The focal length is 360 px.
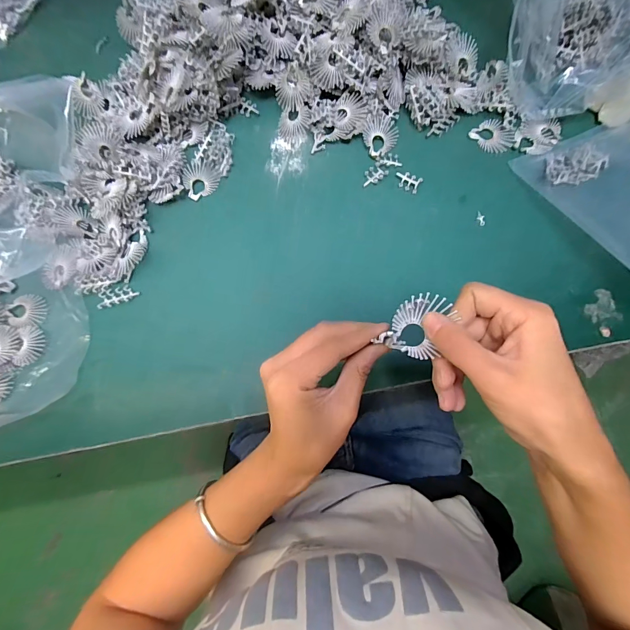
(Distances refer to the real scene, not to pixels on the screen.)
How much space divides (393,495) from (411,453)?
0.242 feet

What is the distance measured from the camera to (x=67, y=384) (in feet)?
1.167

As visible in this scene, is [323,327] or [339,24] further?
[339,24]

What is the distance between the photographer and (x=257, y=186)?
0.402 meters

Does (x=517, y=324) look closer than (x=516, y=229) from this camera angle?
Yes

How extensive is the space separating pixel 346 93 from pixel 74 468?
1171 millimetres

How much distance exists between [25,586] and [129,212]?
1325 mm

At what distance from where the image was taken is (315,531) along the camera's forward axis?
0.332m

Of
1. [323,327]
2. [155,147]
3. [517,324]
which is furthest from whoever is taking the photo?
[155,147]

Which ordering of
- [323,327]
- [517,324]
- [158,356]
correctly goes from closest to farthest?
[517,324]
[323,327]
[158,356]

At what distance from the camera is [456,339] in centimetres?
20.3

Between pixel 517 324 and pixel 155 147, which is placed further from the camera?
pixel 155 147

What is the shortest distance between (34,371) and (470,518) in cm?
48.7

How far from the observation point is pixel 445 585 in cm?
21.5

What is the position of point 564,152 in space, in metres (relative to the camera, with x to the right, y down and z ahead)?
(0.262, -0.170, 0.375)

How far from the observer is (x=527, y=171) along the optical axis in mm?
383

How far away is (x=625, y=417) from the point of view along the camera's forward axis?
96.9 centimetres

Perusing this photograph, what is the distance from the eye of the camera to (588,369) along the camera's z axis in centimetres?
103.1

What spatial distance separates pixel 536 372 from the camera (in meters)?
0.188

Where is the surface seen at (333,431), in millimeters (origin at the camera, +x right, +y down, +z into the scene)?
(12, 75, 229)

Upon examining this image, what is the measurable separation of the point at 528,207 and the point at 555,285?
0.085 meters

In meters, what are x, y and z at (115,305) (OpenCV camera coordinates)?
(-0.209, -0.010, 0.374)

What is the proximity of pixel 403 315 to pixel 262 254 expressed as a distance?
20.5cm
